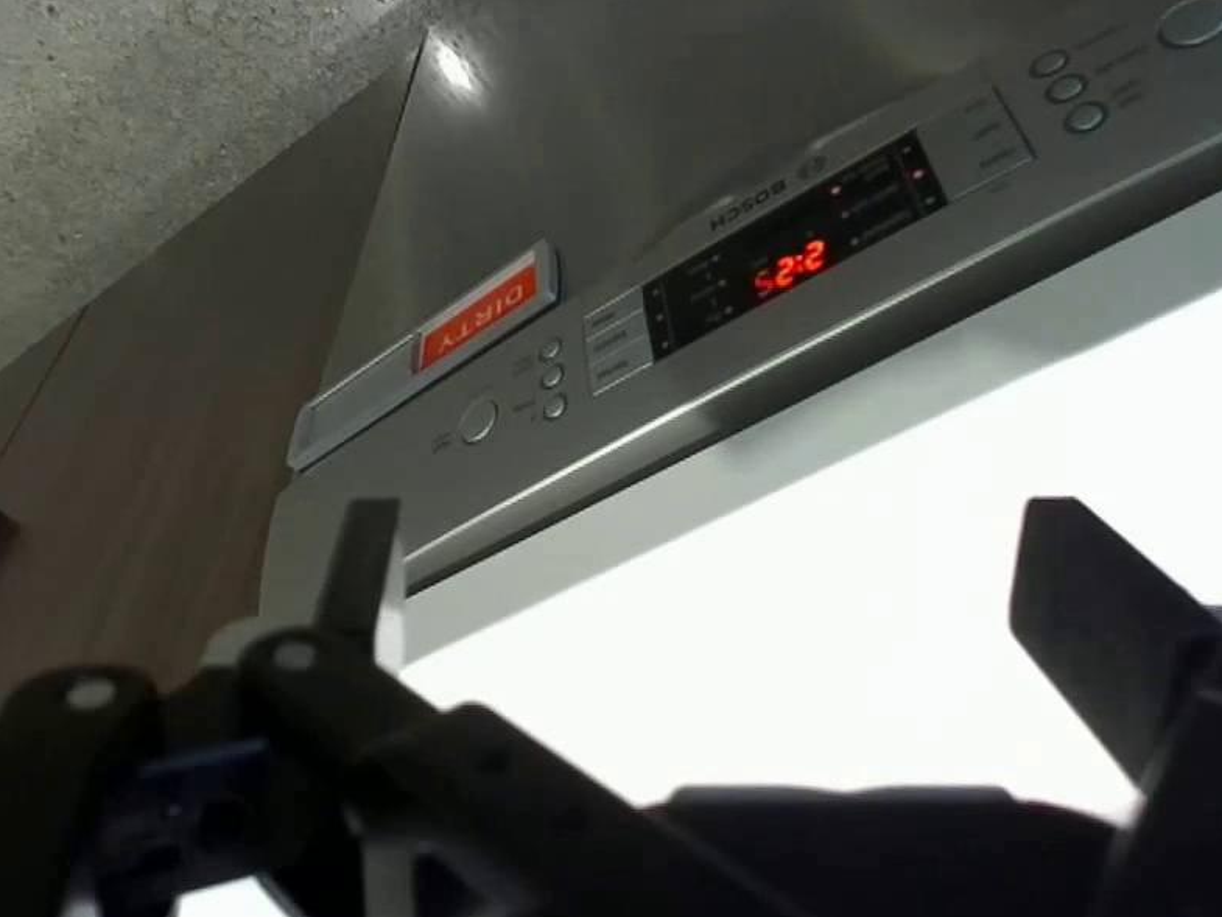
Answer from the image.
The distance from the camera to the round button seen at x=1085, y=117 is 36.9 centimeters.
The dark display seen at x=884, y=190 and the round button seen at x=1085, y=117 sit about 6.8 centimeters from each other.
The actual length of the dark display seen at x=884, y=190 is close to 12.0 centimeters.
